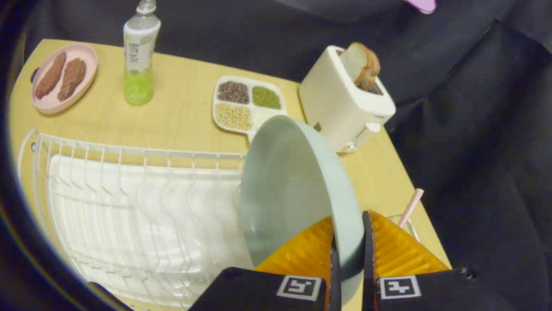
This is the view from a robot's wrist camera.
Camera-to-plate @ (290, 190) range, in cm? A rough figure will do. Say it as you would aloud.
twenty-three centimetres

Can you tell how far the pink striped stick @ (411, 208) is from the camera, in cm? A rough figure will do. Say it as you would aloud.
twenty-nine centimetres

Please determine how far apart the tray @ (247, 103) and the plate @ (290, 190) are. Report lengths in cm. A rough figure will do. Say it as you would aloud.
thirty-three centimetres

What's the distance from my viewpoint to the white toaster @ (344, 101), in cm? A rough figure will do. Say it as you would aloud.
thirty-nine centimetres

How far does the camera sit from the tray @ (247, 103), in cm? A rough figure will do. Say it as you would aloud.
fifty centimetres

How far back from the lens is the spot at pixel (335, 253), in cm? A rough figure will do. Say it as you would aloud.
ten centimetres

